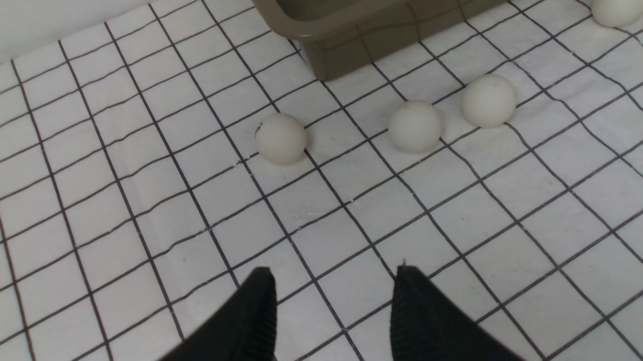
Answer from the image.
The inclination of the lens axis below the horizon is 61 deg.
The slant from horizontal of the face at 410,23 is 76 deg.
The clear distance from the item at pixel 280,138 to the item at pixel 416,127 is 6 cm.
